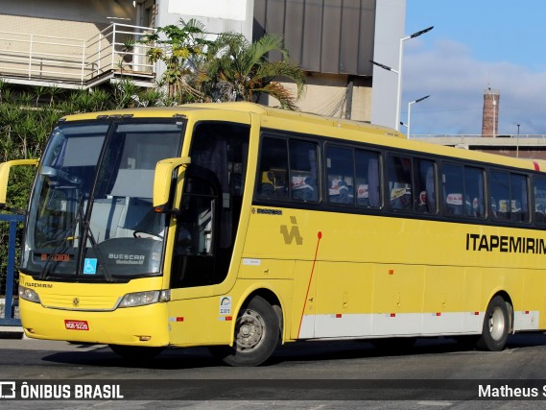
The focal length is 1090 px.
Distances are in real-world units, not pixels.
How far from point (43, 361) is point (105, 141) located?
10.3 ft

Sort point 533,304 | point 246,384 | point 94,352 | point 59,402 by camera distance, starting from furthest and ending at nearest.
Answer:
point 533,304 → point 94,352 → point 246,384 → point 59,402

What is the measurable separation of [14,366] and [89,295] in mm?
1385

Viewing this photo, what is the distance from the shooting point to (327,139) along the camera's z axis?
16.1m

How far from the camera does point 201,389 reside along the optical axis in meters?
11.8

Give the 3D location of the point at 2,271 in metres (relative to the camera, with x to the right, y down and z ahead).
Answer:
(-4.71, 1.15, 19.05)

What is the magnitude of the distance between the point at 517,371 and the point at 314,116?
15.8ft

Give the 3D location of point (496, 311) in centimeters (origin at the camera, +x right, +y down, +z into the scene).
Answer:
(414, 197, 2017)

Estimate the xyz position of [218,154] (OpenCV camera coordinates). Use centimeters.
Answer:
(-71, -66, 1419)

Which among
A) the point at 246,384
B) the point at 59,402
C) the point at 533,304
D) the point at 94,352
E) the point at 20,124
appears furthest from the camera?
the point at 20,124

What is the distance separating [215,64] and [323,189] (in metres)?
14.1

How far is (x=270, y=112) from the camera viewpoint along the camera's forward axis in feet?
51.0

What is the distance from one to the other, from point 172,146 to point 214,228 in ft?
3.96

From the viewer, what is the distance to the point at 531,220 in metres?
20.9

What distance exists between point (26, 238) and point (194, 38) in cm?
1719

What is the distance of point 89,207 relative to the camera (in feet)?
44.6

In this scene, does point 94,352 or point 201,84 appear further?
point 201,84

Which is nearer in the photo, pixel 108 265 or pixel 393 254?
pixel 108 265

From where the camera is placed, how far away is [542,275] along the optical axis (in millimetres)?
21365

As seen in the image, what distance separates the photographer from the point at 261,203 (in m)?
14.8

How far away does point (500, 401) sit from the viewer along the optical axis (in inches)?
463

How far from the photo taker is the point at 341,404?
10.9 meters

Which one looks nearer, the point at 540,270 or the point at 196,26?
the point at 540,270
